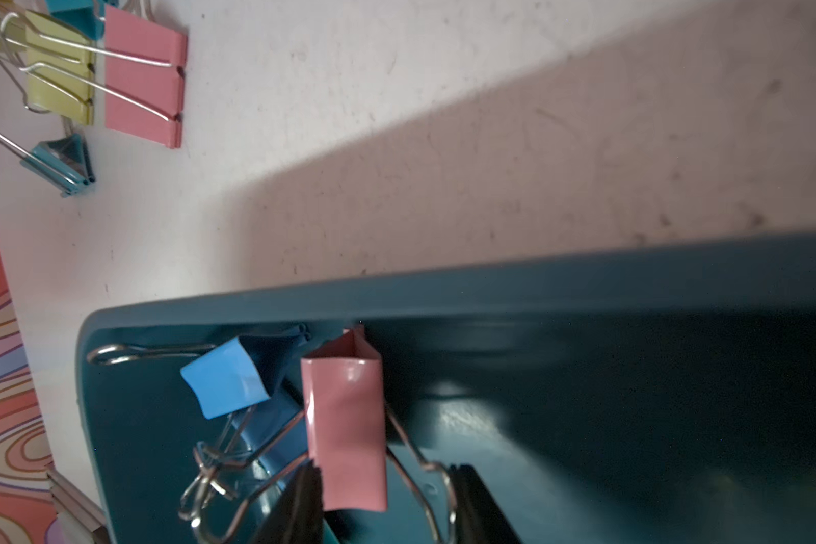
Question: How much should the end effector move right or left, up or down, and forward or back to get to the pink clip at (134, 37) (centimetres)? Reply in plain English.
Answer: The move that takes the tool tip to the pink clip at (134, 37), in its own frame, is 12.7 centimetres to the left, 11.6 centimetres up and 13.6 centimetres forward.

